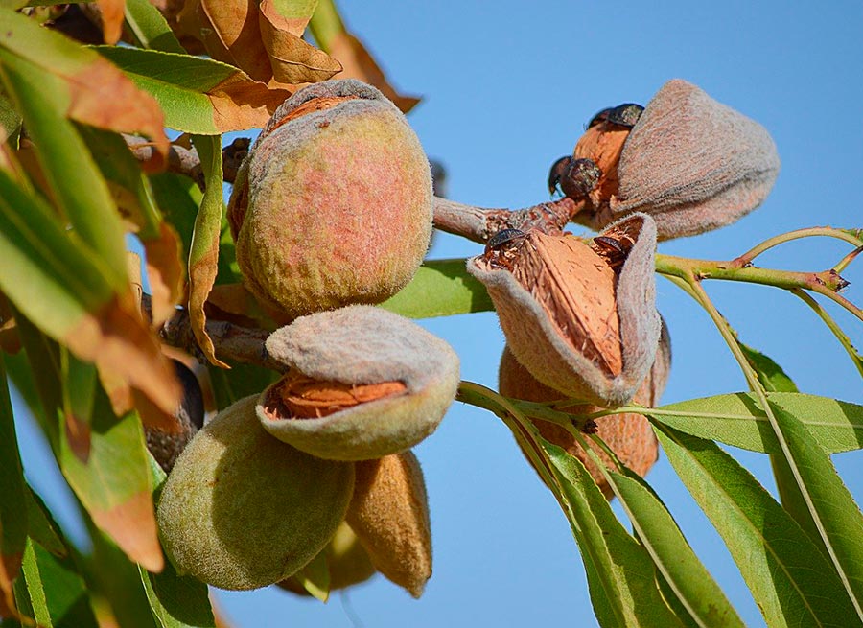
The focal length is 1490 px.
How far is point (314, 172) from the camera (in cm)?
22.9
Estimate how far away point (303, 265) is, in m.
0.229
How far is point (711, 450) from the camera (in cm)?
25.7
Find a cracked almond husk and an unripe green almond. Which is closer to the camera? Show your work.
Cracked almond husk: pixel (679, 165), depth ~ 28.1 cm
Unripe green almond: pixel (332, 202), depth ~ 22.8 cm
Depths: 22.8 < 28.1
Answer: unripe green almond
